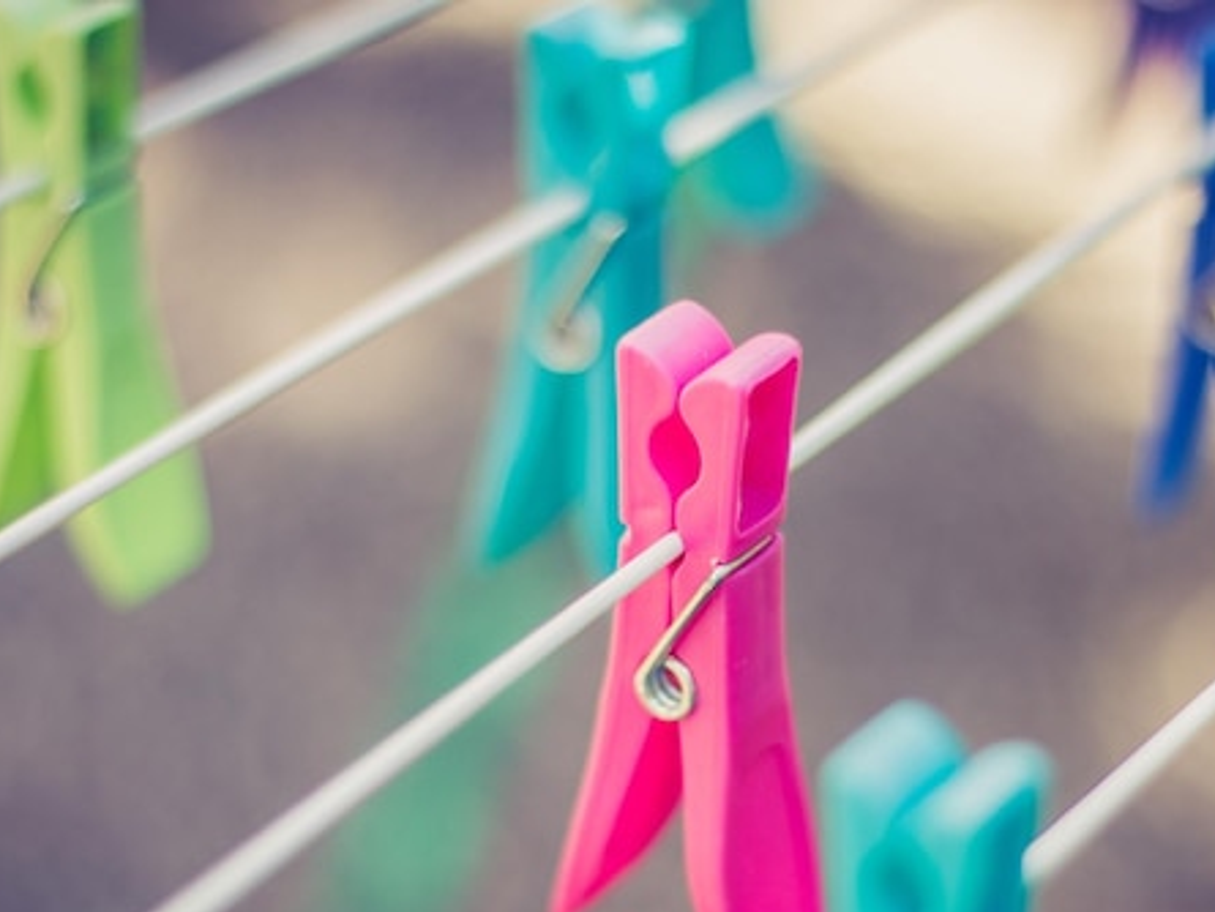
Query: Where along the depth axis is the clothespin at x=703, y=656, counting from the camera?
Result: 33.9cm
